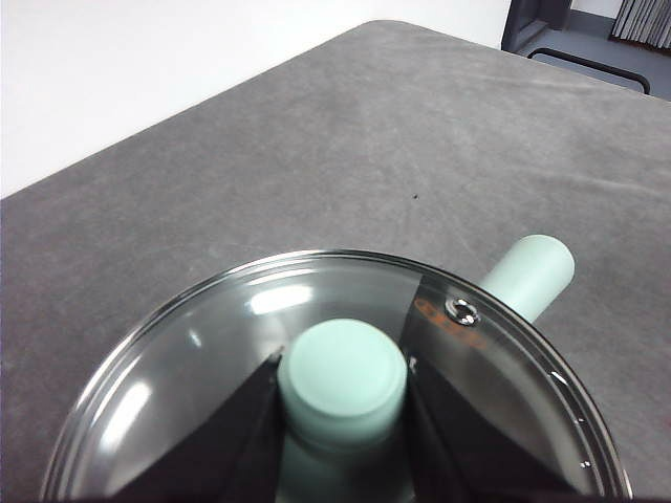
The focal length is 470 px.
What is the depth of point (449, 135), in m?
0.530
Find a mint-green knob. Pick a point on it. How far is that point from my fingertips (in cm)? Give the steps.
Where the fingertips would meet: at (347, 366), depth: about 12.3 cm
Mint-green knob: at (341, 374), depth: about 10.2 cm
Ahead = object depth - fingertip depth = 10.2 - 12.3 = -2.1 cm
Right of the fingertips: about -0.1 cm
Down from the fingertips: about -0.3 cm
Straight-line distance = sqrt(ahead^2 + right^2 + down^2) = sqrt((-2.1)^2 + (-0.1)^2 + (-0.3)^2) = 2.1 cm
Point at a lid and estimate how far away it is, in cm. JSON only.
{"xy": [178, 366], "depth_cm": 15.6}
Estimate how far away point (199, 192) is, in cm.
44.3
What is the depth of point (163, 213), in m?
0.420
